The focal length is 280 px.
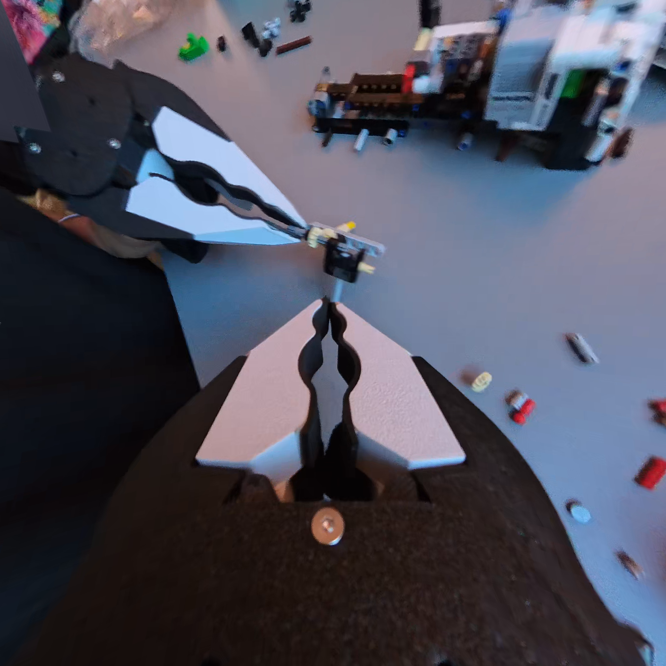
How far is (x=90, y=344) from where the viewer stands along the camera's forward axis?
21.0cm

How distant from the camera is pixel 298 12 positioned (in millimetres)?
284

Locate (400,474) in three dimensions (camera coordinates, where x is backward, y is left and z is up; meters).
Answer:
(-0.064, -0.015, -0.032)

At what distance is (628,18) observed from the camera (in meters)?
0.117

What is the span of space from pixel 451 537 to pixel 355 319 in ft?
0.261

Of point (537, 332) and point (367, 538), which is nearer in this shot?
point (367, 538)

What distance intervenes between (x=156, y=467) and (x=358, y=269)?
0.462 ft

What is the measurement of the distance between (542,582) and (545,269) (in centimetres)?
17.1

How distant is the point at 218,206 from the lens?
16.8cm

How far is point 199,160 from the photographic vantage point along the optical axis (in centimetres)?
16.5

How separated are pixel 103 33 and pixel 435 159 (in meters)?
0.574

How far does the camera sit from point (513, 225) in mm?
176

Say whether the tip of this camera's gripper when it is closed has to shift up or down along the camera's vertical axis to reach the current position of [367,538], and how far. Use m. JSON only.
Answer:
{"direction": "down", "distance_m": 0.050}

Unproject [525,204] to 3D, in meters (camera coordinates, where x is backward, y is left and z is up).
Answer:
(-0.176, -0.121, 0.081)

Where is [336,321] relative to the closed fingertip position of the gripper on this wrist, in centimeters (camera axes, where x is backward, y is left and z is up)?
(3.1, -0.2, -1.0)

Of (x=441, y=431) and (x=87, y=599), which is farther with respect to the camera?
(x=441, y=431)

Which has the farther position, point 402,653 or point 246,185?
point 246,185

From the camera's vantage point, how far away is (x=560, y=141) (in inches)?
6.17

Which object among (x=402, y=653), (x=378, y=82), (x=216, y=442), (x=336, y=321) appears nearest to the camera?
(x=402, y=653)

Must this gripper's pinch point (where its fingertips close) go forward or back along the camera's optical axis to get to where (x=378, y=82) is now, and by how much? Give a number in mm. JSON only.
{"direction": "forward", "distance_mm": 58}

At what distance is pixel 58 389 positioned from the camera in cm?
18.5

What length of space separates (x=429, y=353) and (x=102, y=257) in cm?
29.0

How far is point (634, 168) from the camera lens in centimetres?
15.9

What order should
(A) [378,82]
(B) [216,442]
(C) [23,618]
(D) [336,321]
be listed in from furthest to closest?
(A) [378,82] > (C) [23,618] > (D) [336,321] > (B) [216,442]

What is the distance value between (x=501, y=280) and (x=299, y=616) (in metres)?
0.186

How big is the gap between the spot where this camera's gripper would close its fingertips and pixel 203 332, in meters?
0.154

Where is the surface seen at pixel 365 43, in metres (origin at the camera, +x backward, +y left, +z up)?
(-0.252, -0.030, 0.261)
